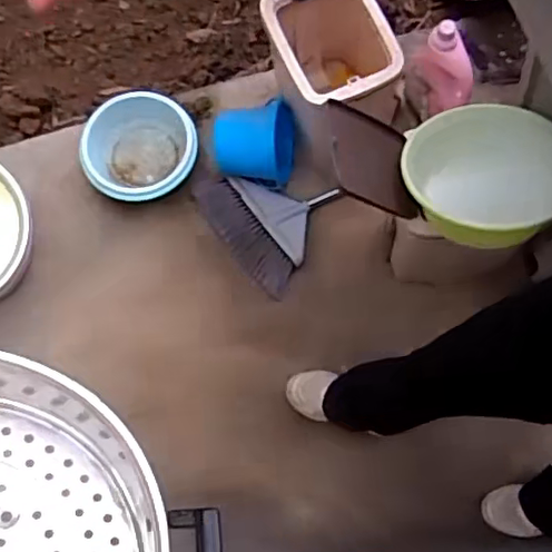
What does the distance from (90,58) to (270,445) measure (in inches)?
45.21

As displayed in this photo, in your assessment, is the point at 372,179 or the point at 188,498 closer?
the point at 372,179

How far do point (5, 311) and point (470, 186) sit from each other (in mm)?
1109

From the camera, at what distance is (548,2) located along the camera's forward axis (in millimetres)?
1106

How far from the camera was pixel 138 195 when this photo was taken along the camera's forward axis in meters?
1.55

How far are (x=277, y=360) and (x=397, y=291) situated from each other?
1.067 feet

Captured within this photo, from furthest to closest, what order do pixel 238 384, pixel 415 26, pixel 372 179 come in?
pixel 415 26 > pixel 238 384 > pixel 372 179

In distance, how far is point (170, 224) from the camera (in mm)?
1545

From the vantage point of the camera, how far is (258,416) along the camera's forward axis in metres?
1.46

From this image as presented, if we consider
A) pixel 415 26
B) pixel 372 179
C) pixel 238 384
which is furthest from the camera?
pixel 415 26

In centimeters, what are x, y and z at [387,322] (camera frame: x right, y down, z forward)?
(26.2, 10.8, 150.8)

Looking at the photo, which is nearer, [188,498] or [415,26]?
[188,498]

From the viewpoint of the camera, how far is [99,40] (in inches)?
71.80

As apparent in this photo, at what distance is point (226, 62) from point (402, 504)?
1.20 m

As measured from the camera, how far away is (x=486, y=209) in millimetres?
1057

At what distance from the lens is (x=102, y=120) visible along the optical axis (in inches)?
63.10

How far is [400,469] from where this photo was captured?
1411 mm

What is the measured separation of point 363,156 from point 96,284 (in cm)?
76.3

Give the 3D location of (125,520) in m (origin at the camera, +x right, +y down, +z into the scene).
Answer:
(-0.143, 0.231, 0.617)

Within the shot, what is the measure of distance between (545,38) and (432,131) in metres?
0.25

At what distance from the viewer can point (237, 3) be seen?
183.3 cm

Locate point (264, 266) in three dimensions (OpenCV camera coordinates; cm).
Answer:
(-2.7, -2.2, 153.4)

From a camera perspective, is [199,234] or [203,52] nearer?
[199,234]
